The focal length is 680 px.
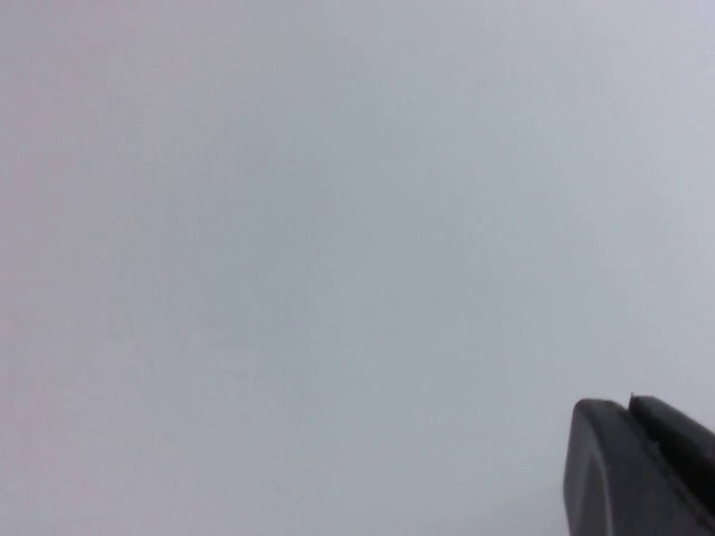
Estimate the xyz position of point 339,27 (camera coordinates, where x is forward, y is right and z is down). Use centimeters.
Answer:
(39.8, -1.2, -14.5)

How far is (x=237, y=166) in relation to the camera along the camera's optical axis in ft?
1.304

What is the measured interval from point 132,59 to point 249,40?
2.72 inches

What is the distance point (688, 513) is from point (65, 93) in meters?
0.405

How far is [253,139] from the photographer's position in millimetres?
397

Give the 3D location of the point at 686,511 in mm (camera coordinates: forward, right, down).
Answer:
(79, 38, 27)

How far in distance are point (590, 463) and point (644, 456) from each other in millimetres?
12

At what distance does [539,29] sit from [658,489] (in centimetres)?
36.0

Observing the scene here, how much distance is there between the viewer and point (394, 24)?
15.64 inches

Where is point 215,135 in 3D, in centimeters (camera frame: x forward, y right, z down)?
(39.8, -8.4, -8.2)

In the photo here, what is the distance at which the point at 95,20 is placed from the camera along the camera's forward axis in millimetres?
400

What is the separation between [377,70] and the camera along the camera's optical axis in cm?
39.6

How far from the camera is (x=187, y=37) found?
0.399 metres

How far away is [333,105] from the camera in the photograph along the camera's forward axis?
0.396m

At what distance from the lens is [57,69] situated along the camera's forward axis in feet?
1.310

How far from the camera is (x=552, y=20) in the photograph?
39.6 cm

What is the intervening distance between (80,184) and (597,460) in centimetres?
36.7

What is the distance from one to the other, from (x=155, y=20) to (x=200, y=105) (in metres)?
0.056
